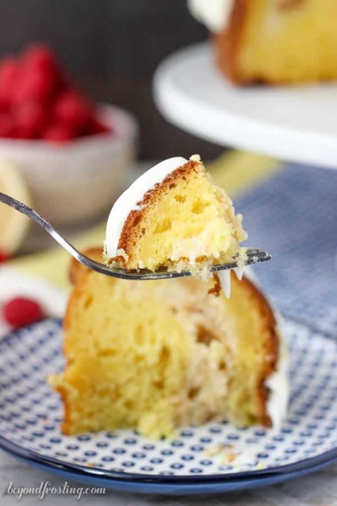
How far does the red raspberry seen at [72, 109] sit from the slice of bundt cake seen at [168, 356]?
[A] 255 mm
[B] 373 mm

A

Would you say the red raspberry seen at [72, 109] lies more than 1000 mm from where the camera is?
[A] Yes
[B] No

B

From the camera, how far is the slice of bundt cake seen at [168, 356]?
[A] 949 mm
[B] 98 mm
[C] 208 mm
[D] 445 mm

D

